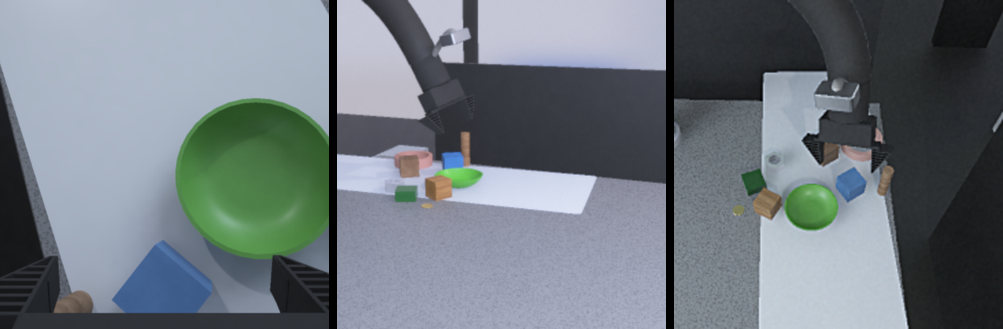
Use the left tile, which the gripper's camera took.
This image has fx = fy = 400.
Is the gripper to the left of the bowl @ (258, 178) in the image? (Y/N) Y
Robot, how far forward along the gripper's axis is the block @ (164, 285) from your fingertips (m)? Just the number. 0.059
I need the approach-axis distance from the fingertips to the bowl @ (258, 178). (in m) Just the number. 0.111
